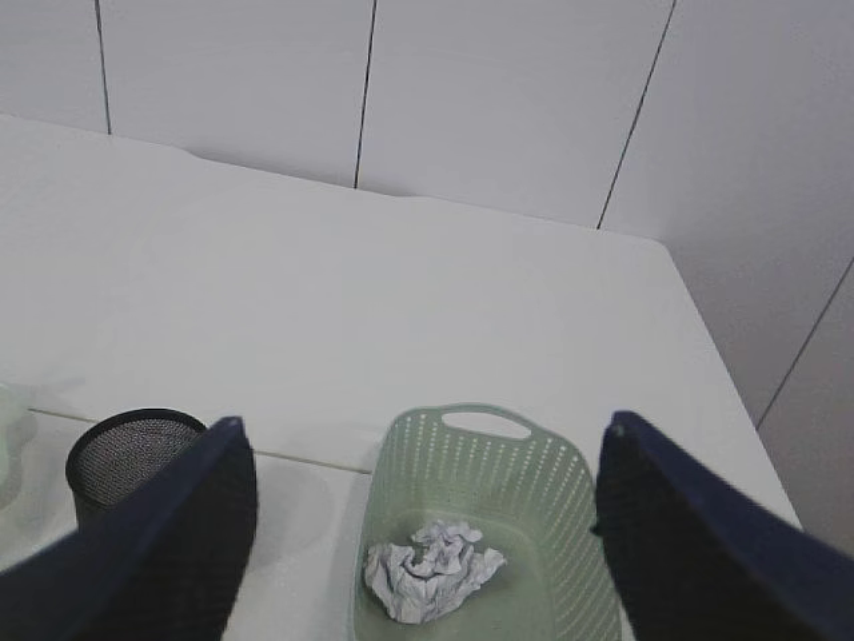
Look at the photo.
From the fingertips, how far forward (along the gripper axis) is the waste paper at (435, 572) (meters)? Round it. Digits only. 0.22
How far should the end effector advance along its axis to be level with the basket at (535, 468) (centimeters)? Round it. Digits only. 30
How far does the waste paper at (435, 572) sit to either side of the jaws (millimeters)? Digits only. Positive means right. 12
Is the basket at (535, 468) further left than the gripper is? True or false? false
